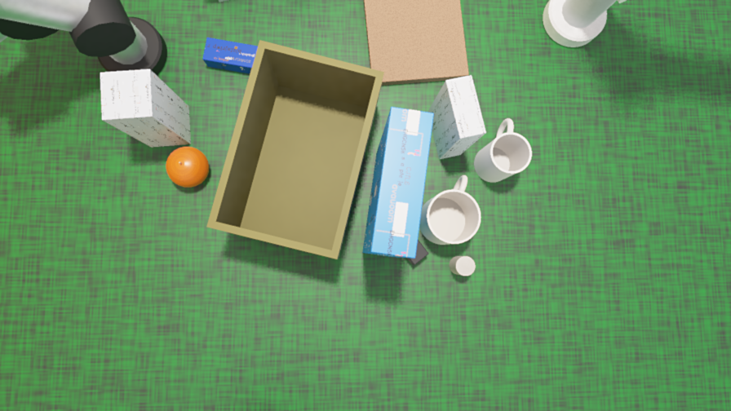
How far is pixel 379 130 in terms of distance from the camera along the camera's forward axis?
35.92 inches

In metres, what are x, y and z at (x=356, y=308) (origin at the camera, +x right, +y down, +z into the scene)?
(-0.017, 0.189, 0.877)

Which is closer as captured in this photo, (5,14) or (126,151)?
(5,14)

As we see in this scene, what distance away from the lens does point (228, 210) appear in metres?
0.77

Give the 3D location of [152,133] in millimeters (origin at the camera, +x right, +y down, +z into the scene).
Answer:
(-356, -121, 801)

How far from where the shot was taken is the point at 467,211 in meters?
0.88

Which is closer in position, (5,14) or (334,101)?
(5,14)

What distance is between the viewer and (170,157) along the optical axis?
2.731 ft

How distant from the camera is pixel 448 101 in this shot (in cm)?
76.6

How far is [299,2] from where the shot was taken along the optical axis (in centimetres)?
93.1

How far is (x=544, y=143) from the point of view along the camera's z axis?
3.033 ft

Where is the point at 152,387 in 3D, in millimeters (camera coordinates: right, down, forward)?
(-376, 323, 847)

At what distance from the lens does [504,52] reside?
3.082ft

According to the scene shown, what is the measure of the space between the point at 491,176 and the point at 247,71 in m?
0.49

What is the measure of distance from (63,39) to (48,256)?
1.337ft

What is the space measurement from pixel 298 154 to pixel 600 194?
58.2 cm

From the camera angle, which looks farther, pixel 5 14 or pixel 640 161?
pixel 640 161

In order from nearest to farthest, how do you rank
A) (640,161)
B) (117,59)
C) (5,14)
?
(5,14) < (117,59) < (640,161)

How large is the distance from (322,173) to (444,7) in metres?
0.40

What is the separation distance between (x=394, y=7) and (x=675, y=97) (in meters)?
0.58

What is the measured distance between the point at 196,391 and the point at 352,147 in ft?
1.71

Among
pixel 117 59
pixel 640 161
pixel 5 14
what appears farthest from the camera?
pixel 640 161

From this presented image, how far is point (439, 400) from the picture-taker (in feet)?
2.85
